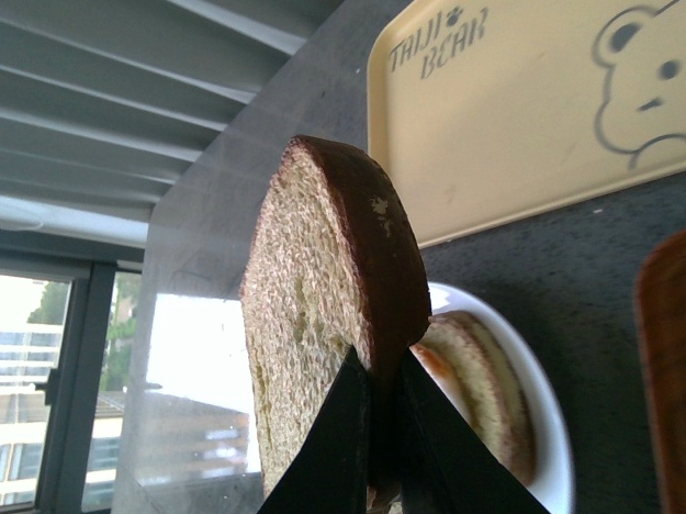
Along the optical axis, what's the offset from pixel (308, 397) to pixel (628, 28)? (Unit: millimeters) A rough figure will do.
104
Which object has the greater depth, pixel (638, 289) or pixel (300, 89)?
pixel (300, 89)
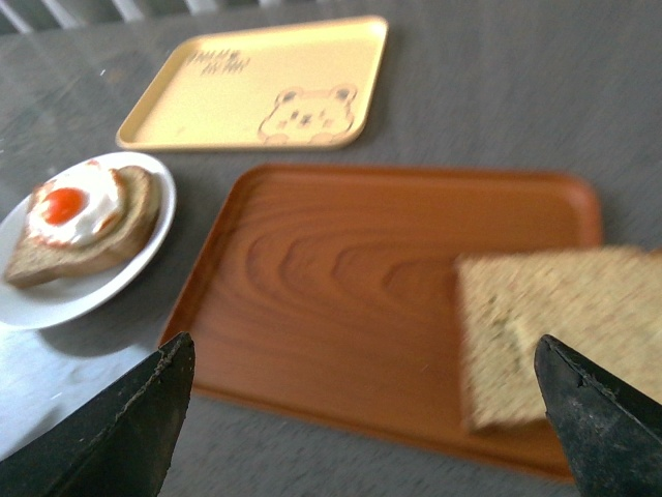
Along the optical axis, what's the offset from pixel (290, 456) to pixel (453, 145)? (Unit: millimeters) A rough figure will do.
115
